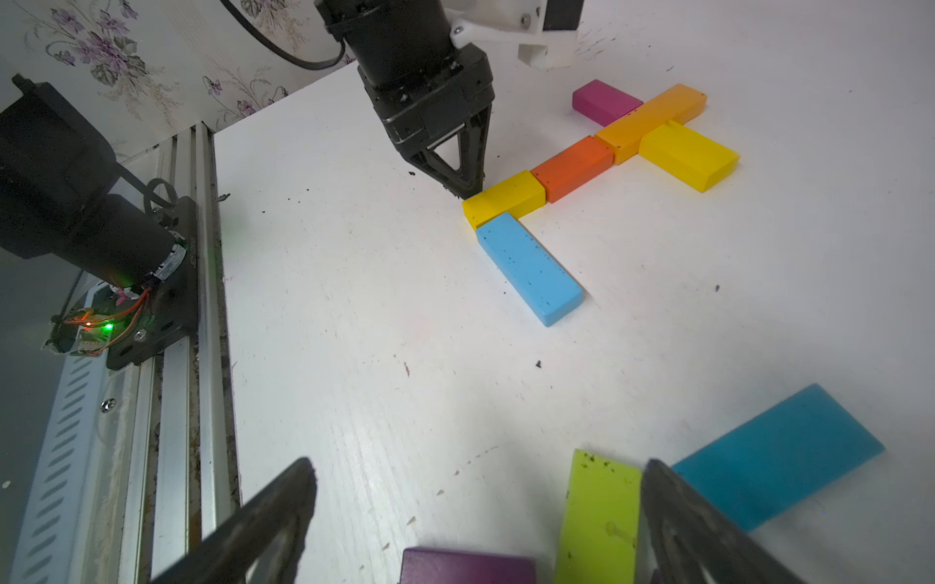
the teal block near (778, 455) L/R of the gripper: Right
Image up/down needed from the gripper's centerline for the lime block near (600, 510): Down
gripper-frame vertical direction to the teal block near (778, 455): Down
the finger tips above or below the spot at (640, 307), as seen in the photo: Below
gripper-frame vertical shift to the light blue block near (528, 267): 0.3 centimeters up
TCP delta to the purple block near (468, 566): 0.1 centimeters left, 7.5 centimeters down, 1.5 centimeters forward
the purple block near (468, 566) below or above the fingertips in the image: Below
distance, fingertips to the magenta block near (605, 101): 31.2 centimeters
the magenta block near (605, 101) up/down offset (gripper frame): 9.8 centimeters up
